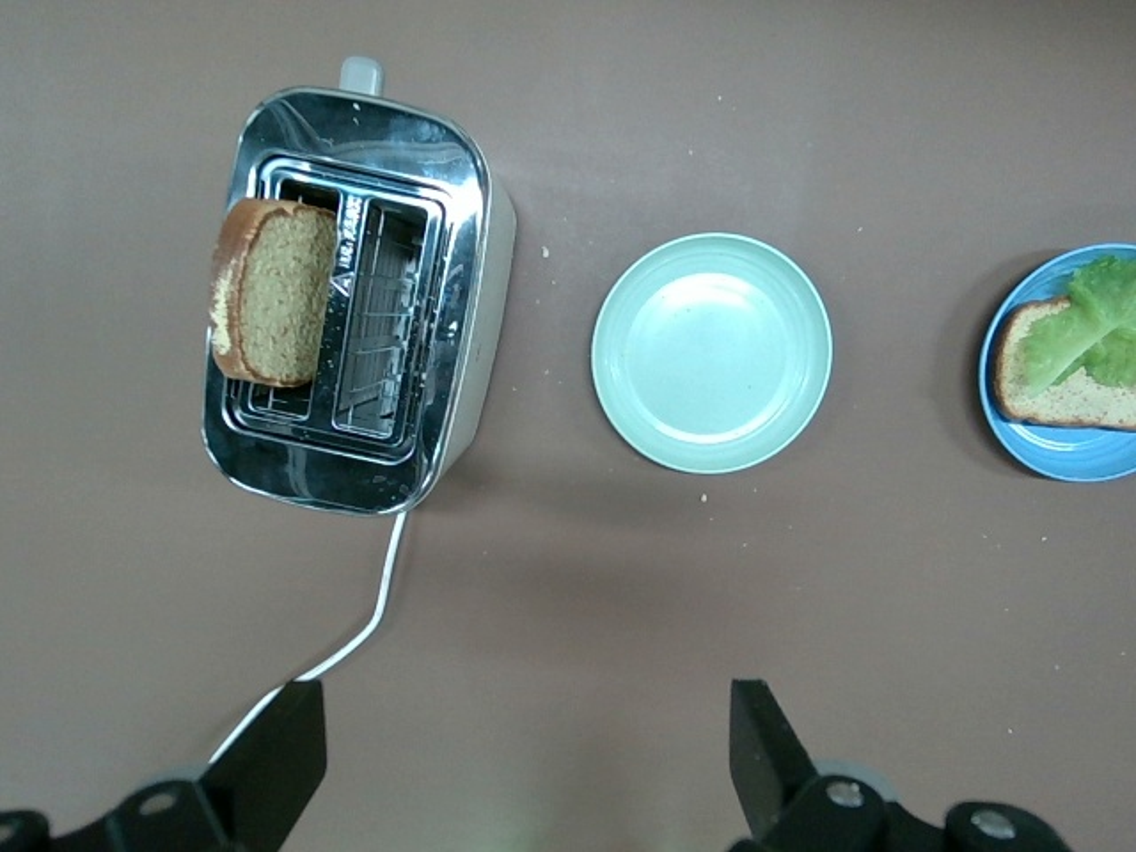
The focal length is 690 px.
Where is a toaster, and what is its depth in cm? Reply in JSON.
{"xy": [357, 442], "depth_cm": 42.1}
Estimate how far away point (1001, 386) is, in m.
0.575
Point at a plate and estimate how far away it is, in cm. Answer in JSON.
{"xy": [712, 341], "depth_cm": 58.4}
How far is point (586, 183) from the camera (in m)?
0.569
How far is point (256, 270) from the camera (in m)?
0.363
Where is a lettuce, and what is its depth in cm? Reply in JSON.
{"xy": [1090, 336], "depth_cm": 55.8}
